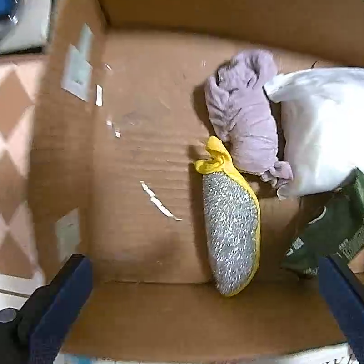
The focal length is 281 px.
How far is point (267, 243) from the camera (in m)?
0.263
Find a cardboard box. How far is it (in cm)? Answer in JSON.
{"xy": [275, 3], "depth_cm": 17.6}
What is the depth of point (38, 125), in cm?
13.2
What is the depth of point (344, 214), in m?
0.212
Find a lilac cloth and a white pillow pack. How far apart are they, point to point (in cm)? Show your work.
Lilac cloth: pixel (248, 116), depth ≈ 21.0 cm
White pillow pack: pixel (334, 125), depth ≈ 20.2 cm
Gap across the image ≈ 6.9 cm
Depth gap = 21.0 − 20.2 = 0.8 cm
Total distance = √(gap across the image² + depth gap²) = √(6.9² + 0.8²) = 6.9 cm
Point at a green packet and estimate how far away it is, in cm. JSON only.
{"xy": [339, 225], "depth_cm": 21.3}
